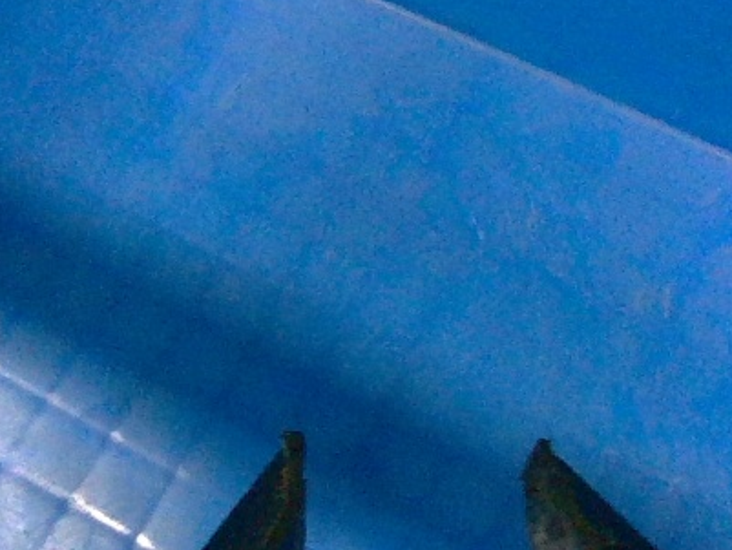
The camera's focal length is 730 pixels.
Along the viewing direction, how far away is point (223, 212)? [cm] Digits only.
22.6
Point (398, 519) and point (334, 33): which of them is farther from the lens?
point (334, 33)
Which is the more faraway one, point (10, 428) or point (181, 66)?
point (181, 66)
